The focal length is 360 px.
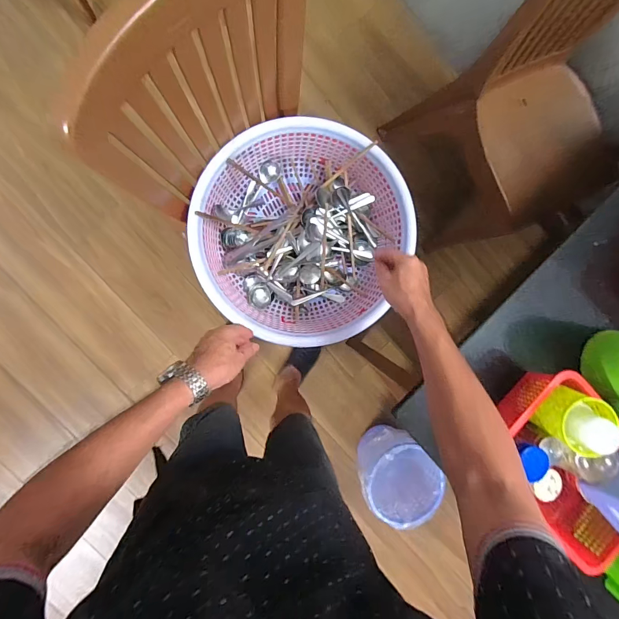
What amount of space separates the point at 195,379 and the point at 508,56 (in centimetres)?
93.6

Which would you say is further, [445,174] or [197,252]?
[445,174]

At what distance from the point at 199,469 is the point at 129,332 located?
72.7 centimetres

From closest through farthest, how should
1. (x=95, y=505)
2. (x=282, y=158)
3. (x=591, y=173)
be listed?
(x=95, y=505), (x=282, y=158), (x=591, y=173)

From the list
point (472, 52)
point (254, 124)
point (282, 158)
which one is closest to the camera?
point (254, 124)

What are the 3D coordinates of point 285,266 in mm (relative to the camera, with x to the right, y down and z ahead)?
(-51, -99, 773)

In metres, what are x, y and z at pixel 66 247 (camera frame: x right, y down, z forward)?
(-0.771, -0.206, 1.130)

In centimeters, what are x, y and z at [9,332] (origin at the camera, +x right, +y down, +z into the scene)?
(-92.0, 6.2, 112.4)

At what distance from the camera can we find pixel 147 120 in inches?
18.37

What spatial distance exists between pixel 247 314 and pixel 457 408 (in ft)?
1.305

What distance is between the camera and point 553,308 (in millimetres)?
665

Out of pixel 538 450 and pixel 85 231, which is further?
pixel 85 231

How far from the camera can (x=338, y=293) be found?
79.8 cm

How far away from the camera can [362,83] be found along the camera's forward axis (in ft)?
4.194

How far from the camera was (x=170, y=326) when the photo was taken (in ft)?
3.871

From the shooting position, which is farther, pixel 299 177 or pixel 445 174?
pixel 445 174

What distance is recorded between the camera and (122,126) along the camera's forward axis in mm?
439

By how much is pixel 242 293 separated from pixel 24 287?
79.3cm

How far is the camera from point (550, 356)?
0.665 m

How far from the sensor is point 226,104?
563 millimetres

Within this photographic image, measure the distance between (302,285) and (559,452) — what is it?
54.3 centimetres

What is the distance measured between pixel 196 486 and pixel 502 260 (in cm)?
124.4

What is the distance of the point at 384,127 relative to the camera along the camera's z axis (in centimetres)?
118.2
